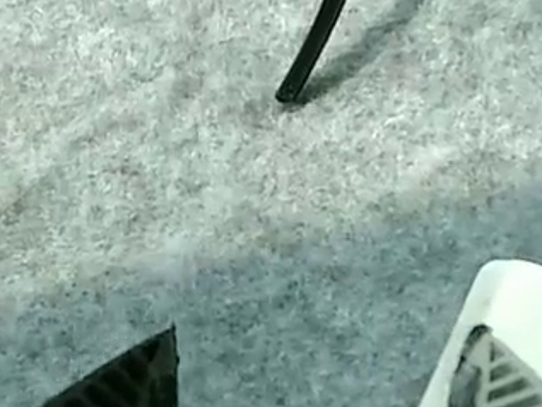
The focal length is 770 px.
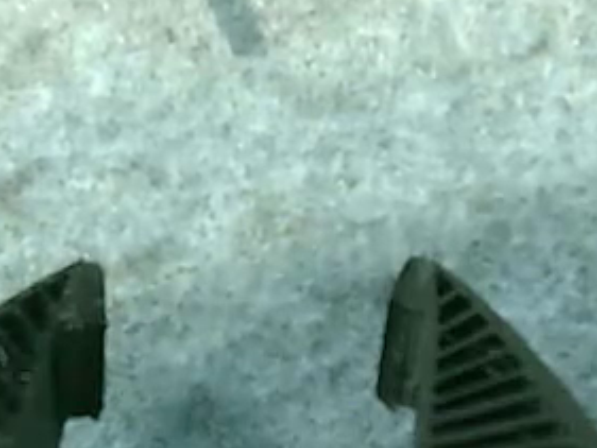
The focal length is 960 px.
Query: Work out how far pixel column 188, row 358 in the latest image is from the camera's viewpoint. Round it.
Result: ~14cm
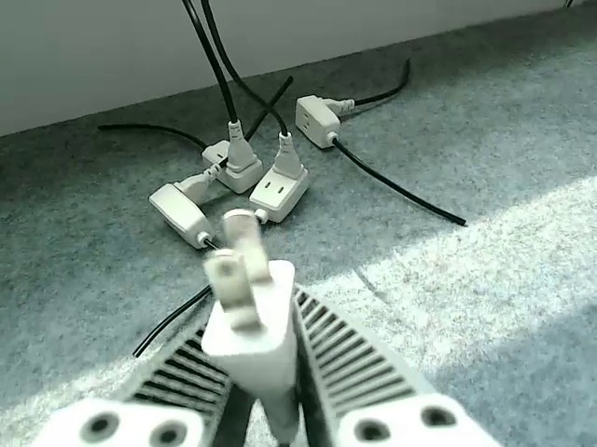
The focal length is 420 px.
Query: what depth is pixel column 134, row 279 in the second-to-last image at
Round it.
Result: ~14cm
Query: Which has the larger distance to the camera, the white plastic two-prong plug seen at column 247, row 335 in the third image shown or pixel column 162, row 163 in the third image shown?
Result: Pixel column 162, row 163 in the third image shown
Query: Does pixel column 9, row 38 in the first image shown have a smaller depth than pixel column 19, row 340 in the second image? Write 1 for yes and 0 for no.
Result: 0
